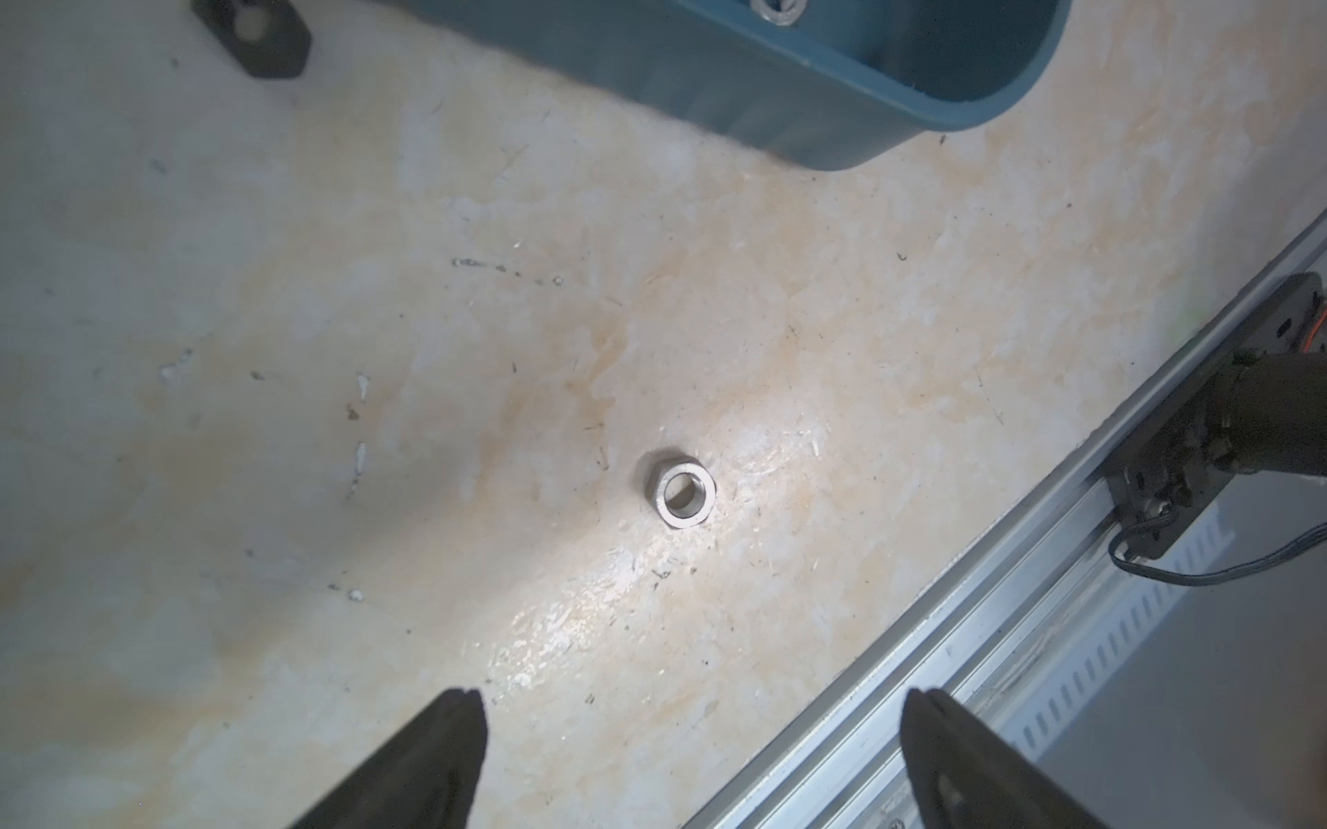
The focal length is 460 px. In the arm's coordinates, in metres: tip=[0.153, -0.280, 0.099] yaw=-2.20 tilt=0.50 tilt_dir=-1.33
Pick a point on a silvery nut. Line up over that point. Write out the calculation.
Silvery nut: pixel (683, 491)
Going straight down, the gripper lands at: (602, 557)
Gap right in the image ≈ 0.030 m
Gap up in the image ≈ 0.023 m
Image right, in the arm's axes = (cos(yaw), sin(yaw)) = (cos(-2.20), sin(-2.20)) = (-0.589, -0.808)
Image up, in the arm's axes = (-sin(yaw), cos(yaw)) = (0.808, -0.589)
Move = gap right × image right + gap up × image up = 0.030 × (-0.589, -0.808) + 0.023 × (0.808, -0.589) = (0.001, -0.038) m
Target = tip + move = (0.153, -0.280) + (0.001, -0.038) = (0.154, -0.318) m
Distance to move = √(0.001² + (-0.038)²) = 0.038 m
Already lined up (within 0.02 m)? 0.038 ≥ 0.02, so no
